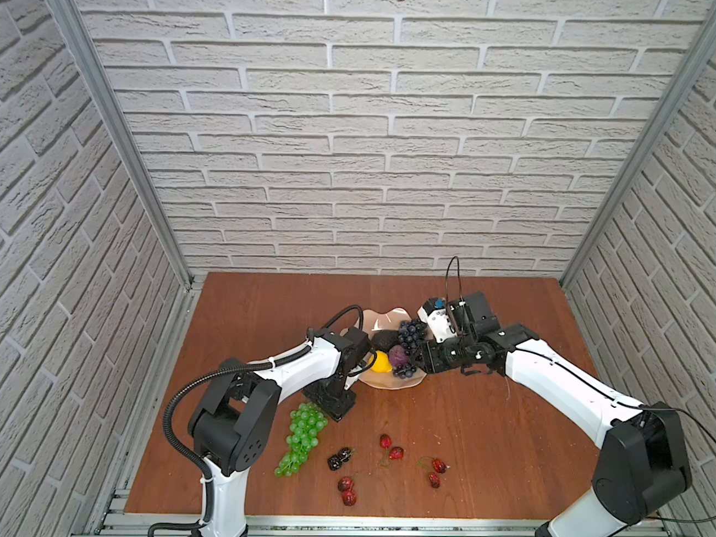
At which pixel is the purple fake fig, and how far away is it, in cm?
(397, 355), 100.1 cm
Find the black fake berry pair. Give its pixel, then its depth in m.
(335, 461), 0.860 m
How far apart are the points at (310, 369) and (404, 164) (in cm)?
62.4
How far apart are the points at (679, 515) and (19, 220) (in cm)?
136.6
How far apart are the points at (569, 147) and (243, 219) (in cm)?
86.2
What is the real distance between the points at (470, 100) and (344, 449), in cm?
81.8
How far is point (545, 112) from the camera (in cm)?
90.1
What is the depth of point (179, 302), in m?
1.23
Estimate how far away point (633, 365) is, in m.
0.98
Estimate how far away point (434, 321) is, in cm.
81.9
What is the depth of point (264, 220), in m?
1.12
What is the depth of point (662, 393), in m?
0.89
